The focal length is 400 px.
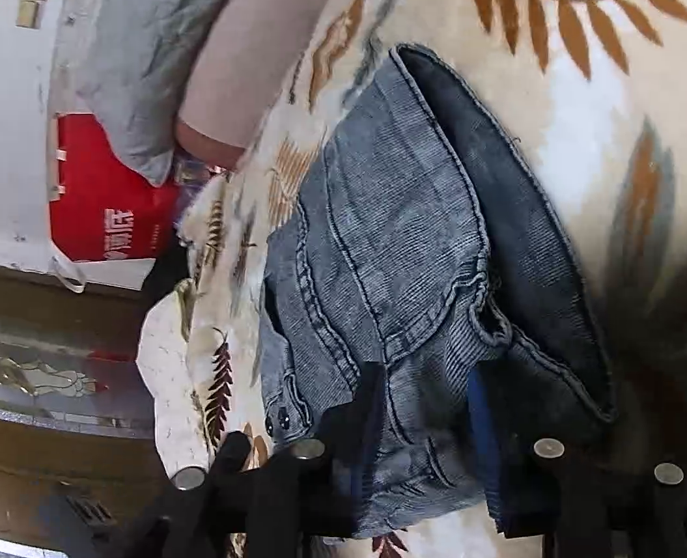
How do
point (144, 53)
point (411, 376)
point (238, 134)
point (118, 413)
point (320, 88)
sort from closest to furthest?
point (411, 376)
point (320, 88)
point (144, 53)
point (238, 134)
point (118, 413)

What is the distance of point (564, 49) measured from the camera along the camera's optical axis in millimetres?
139

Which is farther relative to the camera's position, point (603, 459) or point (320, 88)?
point (320, 88)

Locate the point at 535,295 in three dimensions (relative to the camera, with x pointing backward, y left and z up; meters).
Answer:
(-0.129, -0.067, -0.006)

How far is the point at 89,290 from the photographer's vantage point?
1336 millimetres

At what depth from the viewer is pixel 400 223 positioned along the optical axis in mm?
165

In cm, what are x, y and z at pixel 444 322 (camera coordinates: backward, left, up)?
(-13.9, -3.6, -1.6)

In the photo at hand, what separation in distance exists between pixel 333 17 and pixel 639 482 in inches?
22.26

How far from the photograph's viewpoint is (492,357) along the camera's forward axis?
123 mm

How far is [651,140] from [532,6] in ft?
0.343

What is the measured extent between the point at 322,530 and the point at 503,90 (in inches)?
7.53

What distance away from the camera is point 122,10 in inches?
22.69

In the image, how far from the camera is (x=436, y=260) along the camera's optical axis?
14.9 centimetres

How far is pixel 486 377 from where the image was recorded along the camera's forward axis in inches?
3.98

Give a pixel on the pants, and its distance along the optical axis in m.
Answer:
[395, 251], 0.166 m

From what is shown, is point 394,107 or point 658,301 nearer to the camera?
point 658,301

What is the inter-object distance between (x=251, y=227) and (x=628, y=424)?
520 millimetres

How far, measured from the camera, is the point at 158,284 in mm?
946
